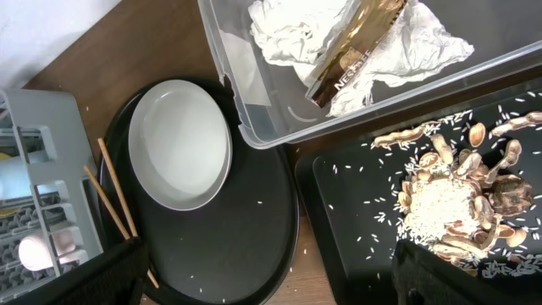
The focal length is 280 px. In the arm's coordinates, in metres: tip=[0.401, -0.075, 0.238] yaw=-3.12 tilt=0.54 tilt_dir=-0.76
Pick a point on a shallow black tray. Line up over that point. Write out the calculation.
Shallow black tray: at (340, 190)
Going straight down, the gripper lands at: (351, 171)
Error right in the picture ≈ -0.011 m
Error up in the picture ≈ -0.023 m
Picture right, in the arm's axes = (cos(yaw), sin(yaw)) = (cos(-3.12), sin(-3.12)) = (-1.000, -0.022)
Picture up, in the arm's axes = (-sin(yaw), cos(yaw)) = (0.022, -1.000)
Move = error right × picture right + error up × picture up = -0.011 × (-1.000, -0.022) + (-0.023) × (0.022, -1.000) = (0.010, 0.023) m
Goal = tip + move = (0.401, -0.075) + (0.010, 0.023) = (0.411, -0.052) m
Distance to move = √(0.010² + 0.023²) = 0.025 m
Lined up before moving (within 0.02 m)? 0.025 ≥ 0.02, so no
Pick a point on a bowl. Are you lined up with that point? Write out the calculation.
Bowl: at (179, 139)
Going straight down, the gripper lands at: (351, 171)
Error right in the picture ≈ -0.248 m
Error up in the picture ≈ 0.034 m
Picture right, in the arm's axes = (cos(yaw), sin(yaw)) = (cos(-3.12), sin(-3.12)) = (-1.000, -0.022)
Picture up, in the arm's axes = (-sin(yaw), cos(yaw)) = (0.022, -1.000)
Move = error right × picture right + error up × picture up = -0.248 × (-1.000, -0.022) + 0.034 × (0.022, -1.000) = (0.249, -0.029) m
Goal = tip + move = (0.401, -0.075) + (0.249, -0.029) = (0.650, -0.104) m
Distance to move = √(0.249² + (-0.029)²) = 0.251 m
Lined up (within 0.02 m)? 0.251 ≥ 0.02, so no
